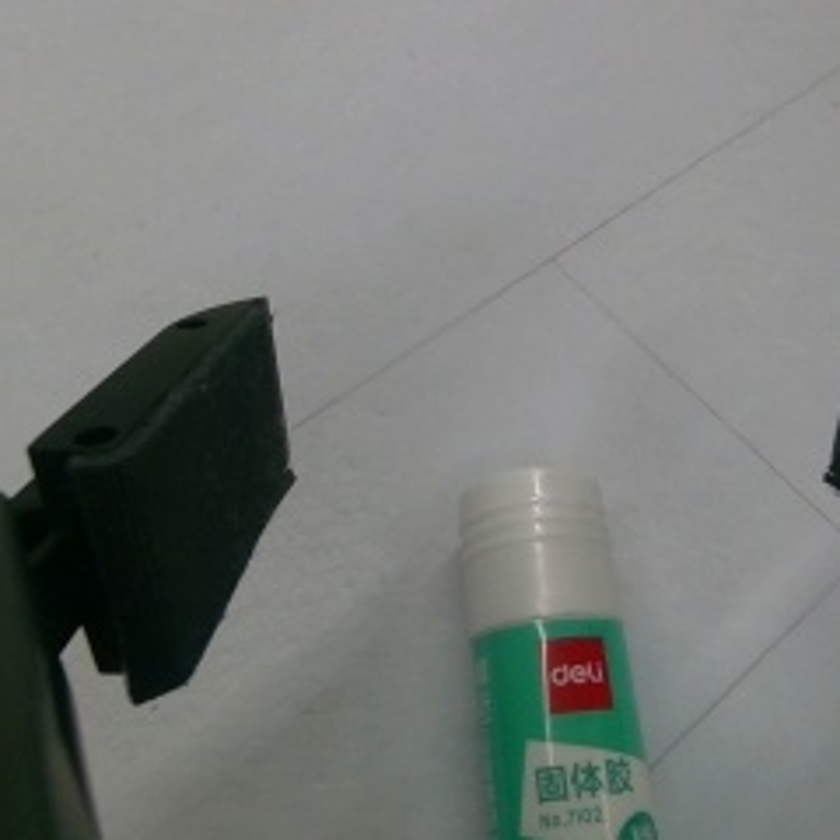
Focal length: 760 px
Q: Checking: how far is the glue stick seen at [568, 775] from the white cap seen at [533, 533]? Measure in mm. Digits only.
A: 35
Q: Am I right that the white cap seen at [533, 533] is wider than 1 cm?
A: Yep.
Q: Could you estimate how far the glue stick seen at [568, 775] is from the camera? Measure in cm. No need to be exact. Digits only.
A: 10
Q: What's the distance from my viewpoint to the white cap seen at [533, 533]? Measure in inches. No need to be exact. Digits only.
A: 5
